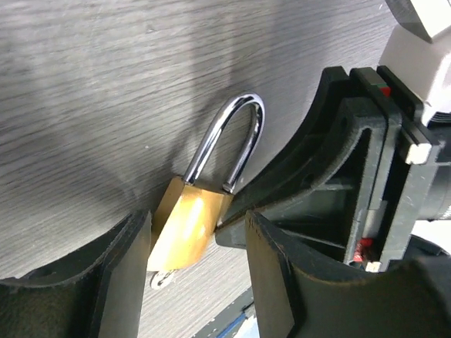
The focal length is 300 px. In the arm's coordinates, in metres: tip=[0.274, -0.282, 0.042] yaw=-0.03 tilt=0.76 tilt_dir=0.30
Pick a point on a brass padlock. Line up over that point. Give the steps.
Brass padlock: pixel (190, 211)
Spot straight below the gripper: (175, 197)
Error right in the picture ≈ 0.005 m
Error up in the picture ≈ -0.010 m
Picture right, in the arm's axes = (cos(yaw), sin(yaw)) = (cos(-0.03), sin(-0.03)) = (1.000, -0.030)
Picture up, in the arm's axes = (-sin(yaw), cos(yaw)) = (0.030, 1.000)
Move = error right * picture right + error up * picture up = 0.005 * (1.000, -0.030) + (-0.010) * (0.030, 1.000) = (0.005, -0.010) m
New position = tip + move = (0.274, -0.282) + (0.005, -0.010) = (0.279, -0.292) m
Length of the move = sqrt(0.005^2 + (-0.010)^2) = 0.011 m
Already lined up (within 0.02 m)? 0.011 < 0.02, so yes
